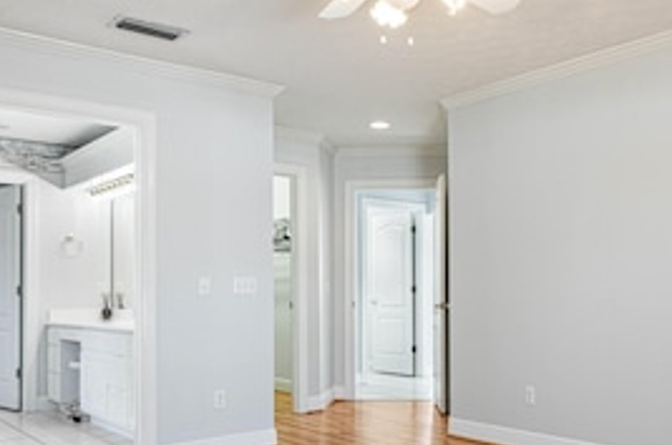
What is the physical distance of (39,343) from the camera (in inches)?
290

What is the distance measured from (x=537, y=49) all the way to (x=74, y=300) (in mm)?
5296

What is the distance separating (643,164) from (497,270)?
1.46m

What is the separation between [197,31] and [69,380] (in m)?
3.97

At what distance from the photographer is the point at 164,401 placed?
4943 mm

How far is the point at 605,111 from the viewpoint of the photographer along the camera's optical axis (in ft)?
14.6

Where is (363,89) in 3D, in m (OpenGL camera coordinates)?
(0.25, 0.99, -5.48)

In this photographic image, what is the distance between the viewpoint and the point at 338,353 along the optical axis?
24.2 ft

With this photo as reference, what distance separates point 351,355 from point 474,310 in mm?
2291

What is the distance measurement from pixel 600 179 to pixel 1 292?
19.5 feet

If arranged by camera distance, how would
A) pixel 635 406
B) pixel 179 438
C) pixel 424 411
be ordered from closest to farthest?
pixel 635 406 < pixel 179 438 < pixel 424 411

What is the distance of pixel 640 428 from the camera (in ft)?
13.3

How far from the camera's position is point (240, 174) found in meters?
5.43

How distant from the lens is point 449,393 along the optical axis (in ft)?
19.6

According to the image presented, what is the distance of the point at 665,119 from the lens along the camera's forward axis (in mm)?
4050

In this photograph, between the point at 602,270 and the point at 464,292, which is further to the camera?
the point at 464,292

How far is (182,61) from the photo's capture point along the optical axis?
5.07 m

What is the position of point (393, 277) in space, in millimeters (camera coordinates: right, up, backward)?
(810, -743, -9279)

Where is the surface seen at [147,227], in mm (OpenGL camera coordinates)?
(-1185, -54, -5014)

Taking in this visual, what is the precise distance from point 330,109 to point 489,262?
75.1 inches

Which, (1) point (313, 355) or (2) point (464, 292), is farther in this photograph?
(1) point (313, 355)

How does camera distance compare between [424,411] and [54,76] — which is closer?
[54,76]

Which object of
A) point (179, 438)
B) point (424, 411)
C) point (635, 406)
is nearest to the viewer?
point (635, 406)
